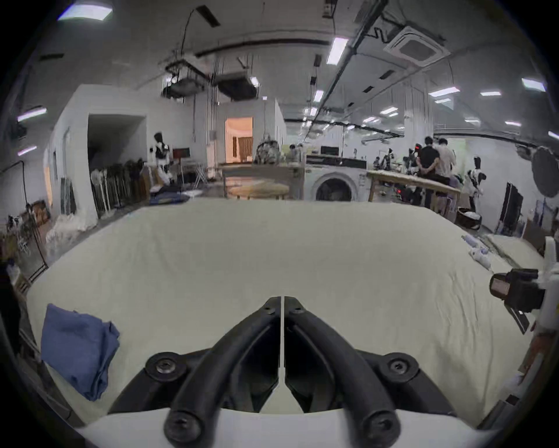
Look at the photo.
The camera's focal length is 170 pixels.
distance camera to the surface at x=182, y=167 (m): 4.63
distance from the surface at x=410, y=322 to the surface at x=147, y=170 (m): 5.57
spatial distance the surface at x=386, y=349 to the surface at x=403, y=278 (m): 0.22
